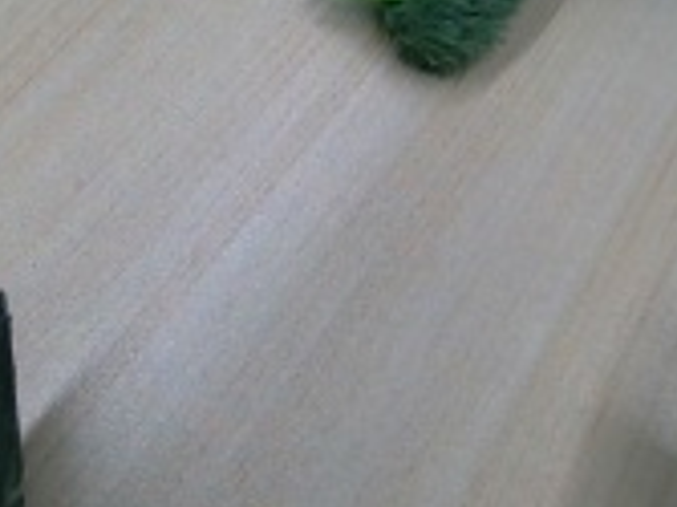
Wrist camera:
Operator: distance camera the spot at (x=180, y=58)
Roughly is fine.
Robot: 13 cm
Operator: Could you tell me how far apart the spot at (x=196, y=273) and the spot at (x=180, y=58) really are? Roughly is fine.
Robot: 4 cm
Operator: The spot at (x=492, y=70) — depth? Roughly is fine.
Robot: 13 cm
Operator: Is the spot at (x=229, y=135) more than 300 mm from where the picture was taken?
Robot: no
